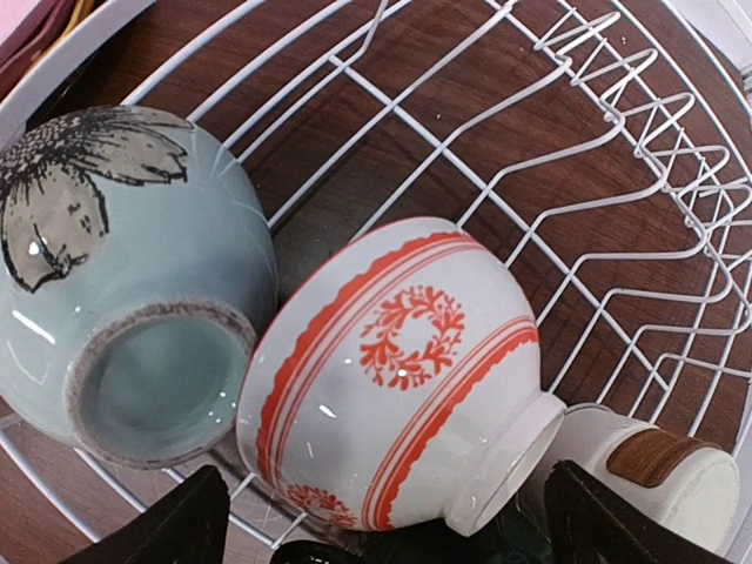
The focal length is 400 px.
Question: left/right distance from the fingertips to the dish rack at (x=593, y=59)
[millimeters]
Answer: right by 157

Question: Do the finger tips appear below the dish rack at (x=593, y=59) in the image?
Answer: yes

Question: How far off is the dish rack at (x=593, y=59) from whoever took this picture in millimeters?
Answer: 239

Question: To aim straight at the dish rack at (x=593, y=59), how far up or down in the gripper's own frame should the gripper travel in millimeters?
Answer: up by 143

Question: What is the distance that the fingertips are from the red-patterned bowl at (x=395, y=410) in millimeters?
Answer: 26

